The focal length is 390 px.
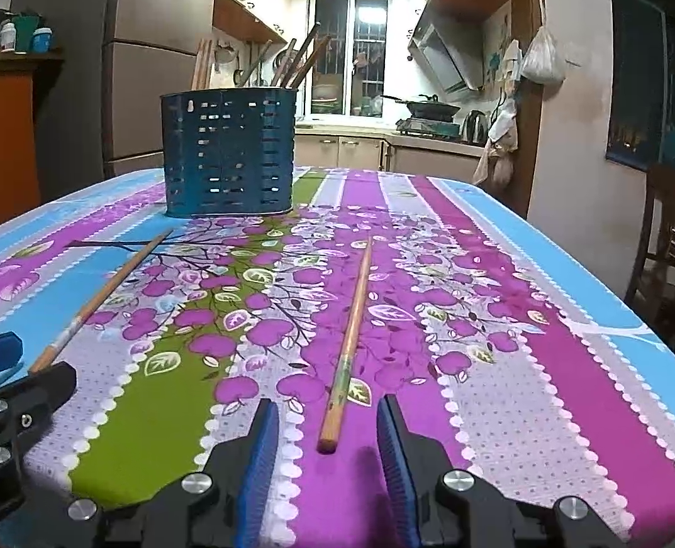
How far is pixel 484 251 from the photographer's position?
1.133 feet

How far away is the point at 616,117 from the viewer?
1.30 m

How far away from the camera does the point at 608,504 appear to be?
95 mm

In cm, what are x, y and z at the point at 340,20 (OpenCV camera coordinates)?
(4.6, -252.6, 322.3)

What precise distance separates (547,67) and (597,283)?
4.465 ft

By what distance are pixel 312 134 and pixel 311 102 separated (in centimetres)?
63.5

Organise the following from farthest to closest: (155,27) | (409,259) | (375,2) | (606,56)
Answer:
(375,2) > (606,56) > (155,27) > (409,259)

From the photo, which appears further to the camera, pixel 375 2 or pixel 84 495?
pixel 375 2

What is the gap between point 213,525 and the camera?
61mm

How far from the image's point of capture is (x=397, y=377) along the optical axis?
0.553ft

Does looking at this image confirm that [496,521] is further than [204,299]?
No

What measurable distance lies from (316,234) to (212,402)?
0.23m

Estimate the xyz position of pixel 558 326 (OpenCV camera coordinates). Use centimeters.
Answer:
(14.6, 3.1, 22.2)

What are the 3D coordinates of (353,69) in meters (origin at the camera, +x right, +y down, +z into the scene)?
(0.169, -2.035, 3.441)

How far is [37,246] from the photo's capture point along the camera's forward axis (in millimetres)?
325

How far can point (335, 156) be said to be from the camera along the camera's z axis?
3195 millimetres

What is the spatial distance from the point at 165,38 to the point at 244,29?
205.3 cm

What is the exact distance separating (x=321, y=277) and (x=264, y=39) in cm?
355.9

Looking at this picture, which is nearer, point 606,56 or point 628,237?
point 606,56

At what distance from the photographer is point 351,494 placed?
4.29 inches

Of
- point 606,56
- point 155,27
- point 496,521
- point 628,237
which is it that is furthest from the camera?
point 628,237

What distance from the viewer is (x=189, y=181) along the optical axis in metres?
0.39

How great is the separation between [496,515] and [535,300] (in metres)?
0.23
